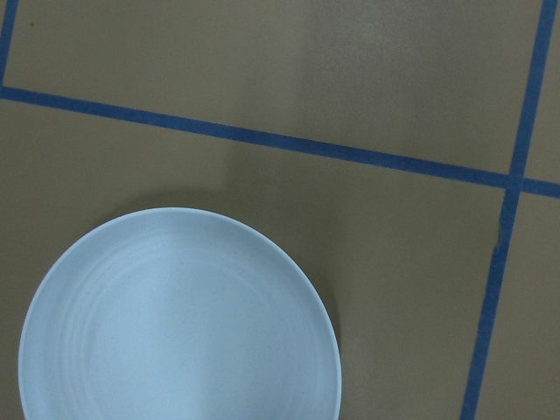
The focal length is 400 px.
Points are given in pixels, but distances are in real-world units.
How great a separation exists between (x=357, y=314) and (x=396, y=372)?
5.0cm

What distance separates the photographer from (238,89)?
305 millimetres

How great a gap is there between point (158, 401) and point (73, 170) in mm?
189

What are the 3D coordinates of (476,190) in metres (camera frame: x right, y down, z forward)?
(0.138, -0.013, 0.287)

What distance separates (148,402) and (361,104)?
0.274 m

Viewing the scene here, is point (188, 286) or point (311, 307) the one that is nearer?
point (311, 307)

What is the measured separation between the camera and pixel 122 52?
12.35 inches

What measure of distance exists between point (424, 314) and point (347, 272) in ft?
0.203

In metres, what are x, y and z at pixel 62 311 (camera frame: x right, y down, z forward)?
(-0.161, 0.076, 0.298)

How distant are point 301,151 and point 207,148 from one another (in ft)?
0.233

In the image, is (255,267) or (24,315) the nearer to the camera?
(255,267)

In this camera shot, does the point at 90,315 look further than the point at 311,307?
Yes

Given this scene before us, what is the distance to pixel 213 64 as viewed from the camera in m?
0.307

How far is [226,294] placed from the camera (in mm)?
302

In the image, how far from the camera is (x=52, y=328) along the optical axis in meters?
0.297

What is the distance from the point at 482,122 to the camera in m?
0.287

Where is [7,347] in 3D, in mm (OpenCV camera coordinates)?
(-219, 111, 322)

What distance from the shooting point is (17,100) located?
32.1 cm

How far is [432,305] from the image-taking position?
289 millimetres

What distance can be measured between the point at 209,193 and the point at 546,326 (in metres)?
0.259

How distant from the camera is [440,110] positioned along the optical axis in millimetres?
290
